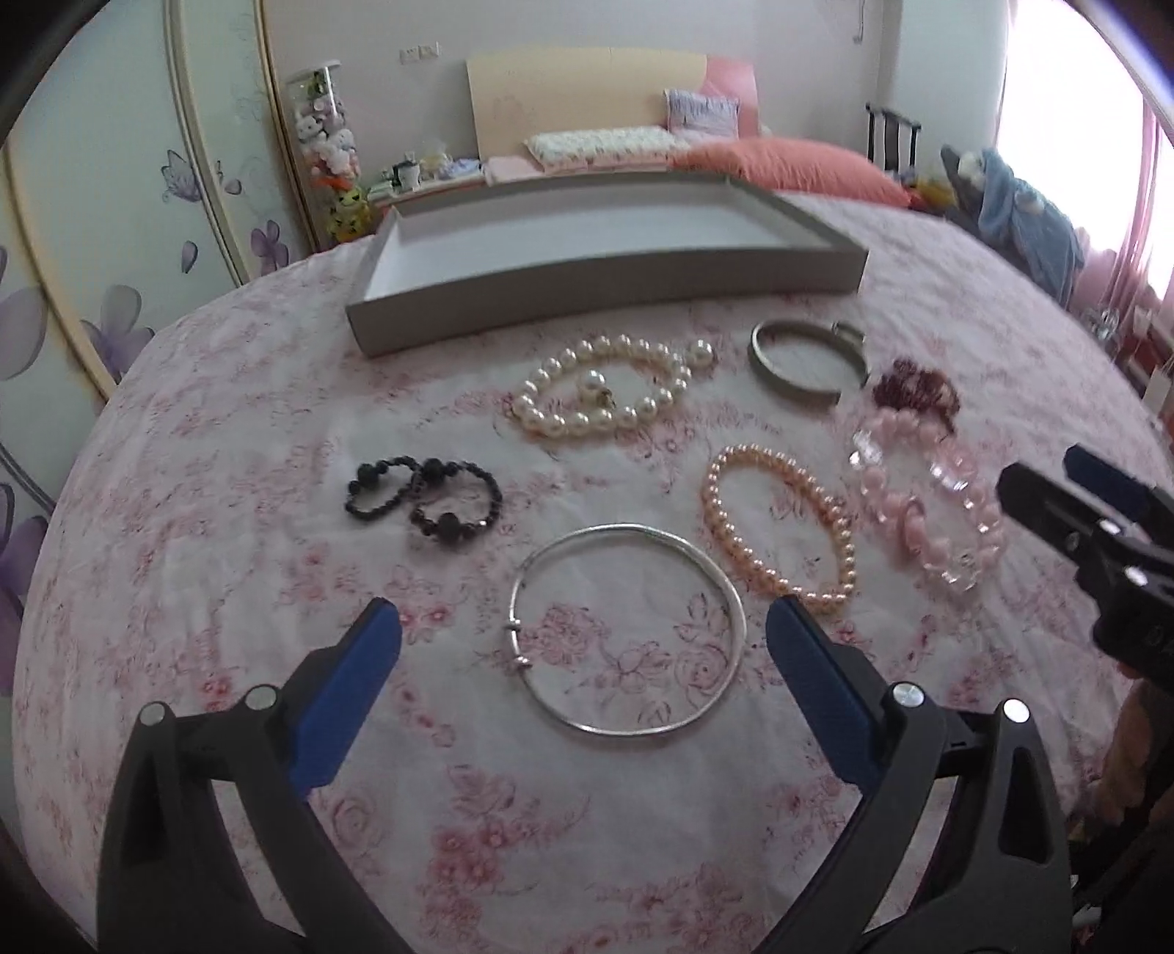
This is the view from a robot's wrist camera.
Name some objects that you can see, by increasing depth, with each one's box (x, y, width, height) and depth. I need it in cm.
1. black bead bracelet: [409, 458, 94, 87]; 15.1 cm
2. pink pearl bracelet: [850, 408, 155, 183]; 16.0 cm
3. black bead bracelet: [345, 456, 76, 66]; 16.5 cm
4. white pearl bracelet: [511, 335, 203, 105]; 17.7 cm
5. silver bangle bracelet: [748, 321, 121, 88]; 21.0 cm
6. gray and white tray: [346, 172, 522, 185]; 29.1 cm
7. salmon pink pillow: [671, 137, 239, 71]; 97.5 cm
8. white plush toy: [327, 149, 24, 27]; 135.2 cm

